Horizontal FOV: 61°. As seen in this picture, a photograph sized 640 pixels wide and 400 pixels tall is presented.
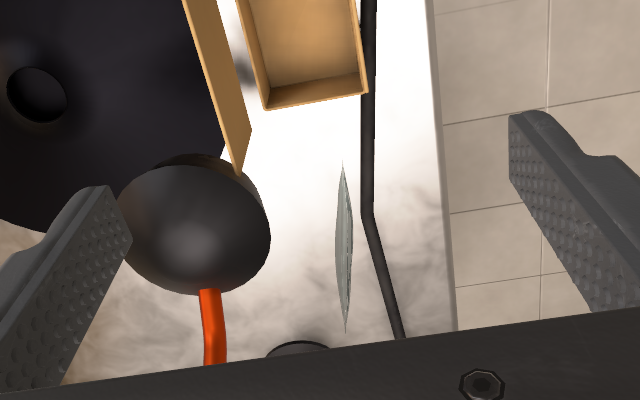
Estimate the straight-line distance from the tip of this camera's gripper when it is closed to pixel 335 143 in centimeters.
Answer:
45.1

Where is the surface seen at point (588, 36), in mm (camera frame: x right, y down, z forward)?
(688, -419, 1380)

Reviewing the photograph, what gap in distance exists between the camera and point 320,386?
0.06m

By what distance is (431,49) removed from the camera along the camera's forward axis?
1.795ft

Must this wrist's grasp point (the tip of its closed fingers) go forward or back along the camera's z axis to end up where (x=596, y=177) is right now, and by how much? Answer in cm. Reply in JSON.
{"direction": "back", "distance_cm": 4.5}

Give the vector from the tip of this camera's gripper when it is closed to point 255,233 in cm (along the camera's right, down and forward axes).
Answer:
(-4.4, 3.0, 24.6)

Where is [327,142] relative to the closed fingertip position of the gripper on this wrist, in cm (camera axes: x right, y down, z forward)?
(1.2, -5.9, 44.6)

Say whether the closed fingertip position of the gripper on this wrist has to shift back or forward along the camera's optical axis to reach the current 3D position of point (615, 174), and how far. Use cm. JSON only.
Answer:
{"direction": "back", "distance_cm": 4.5}

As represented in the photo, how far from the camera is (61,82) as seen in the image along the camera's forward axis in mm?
526

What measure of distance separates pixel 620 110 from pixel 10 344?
1.67m

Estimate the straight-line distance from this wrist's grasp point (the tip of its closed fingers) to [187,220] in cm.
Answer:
23.9

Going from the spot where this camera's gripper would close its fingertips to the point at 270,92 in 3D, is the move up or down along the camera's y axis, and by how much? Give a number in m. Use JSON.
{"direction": "up", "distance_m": 0.105}

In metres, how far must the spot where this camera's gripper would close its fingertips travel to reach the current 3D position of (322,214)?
0.50

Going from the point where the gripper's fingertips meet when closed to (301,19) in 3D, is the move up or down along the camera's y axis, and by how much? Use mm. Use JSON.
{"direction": "up", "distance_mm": 171}

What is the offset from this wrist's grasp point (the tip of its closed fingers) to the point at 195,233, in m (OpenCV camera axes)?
(-0.084, 0.029, 0.224)

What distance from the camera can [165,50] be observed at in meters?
0.53

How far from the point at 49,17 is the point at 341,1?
0.908ft

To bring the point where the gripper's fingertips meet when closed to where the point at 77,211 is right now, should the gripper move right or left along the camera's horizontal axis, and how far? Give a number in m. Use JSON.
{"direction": "left", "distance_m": 0.060}

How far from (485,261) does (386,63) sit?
133.3 cm

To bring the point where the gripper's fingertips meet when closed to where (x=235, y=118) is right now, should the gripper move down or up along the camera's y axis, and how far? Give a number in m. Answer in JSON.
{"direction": "up", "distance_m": 0.058}
